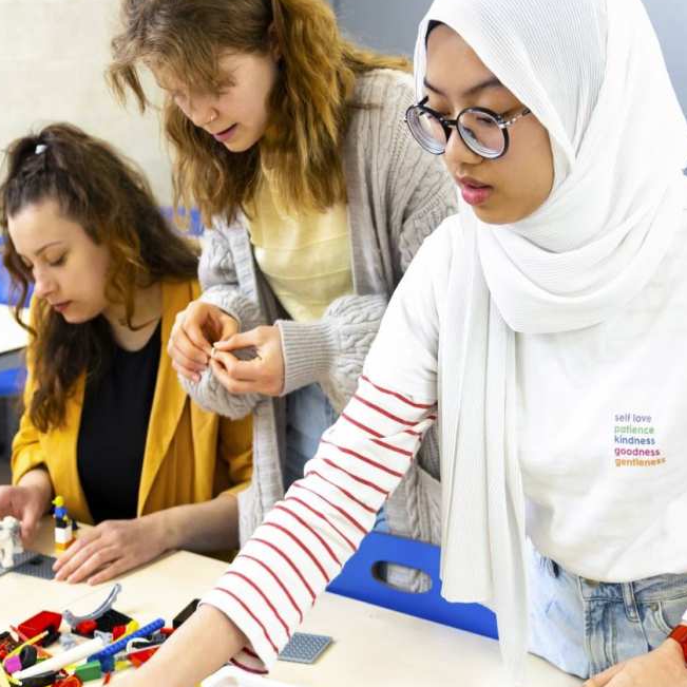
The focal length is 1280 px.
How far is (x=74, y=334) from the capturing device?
2282mm

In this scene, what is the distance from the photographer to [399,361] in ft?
4.66

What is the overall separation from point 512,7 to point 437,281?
0.35 m

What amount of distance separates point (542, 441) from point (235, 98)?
2.34 ft

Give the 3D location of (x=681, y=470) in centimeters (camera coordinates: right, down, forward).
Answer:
(34, 13, 130)

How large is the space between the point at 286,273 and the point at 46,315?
52cm

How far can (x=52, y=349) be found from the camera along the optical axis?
2269 mm

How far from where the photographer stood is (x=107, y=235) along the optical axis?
2.21m

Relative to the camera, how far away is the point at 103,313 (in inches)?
91.1

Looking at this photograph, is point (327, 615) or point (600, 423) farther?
point (327, 615)

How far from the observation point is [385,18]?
18.0 feet

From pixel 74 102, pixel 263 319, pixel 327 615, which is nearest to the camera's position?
pixel 327 615

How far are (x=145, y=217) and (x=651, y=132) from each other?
1.26 m

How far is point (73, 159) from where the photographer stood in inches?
87.4

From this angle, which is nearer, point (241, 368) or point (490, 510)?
point (490, 510)

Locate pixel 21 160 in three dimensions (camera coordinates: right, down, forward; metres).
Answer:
(-0.58, -0.33, 2.30)

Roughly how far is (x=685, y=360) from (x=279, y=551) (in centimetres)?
46

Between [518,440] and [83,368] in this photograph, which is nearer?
[518,440]

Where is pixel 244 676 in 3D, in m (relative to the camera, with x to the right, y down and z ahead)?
(-0.11, 0.38, 1.46)

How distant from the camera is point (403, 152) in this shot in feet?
6.07

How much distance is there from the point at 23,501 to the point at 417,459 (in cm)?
68

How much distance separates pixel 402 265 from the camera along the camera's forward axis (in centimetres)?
192

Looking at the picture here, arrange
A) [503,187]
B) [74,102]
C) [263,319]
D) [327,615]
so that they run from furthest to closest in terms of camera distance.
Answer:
[74,102] → [263,319] → [327,615] → [503,187]
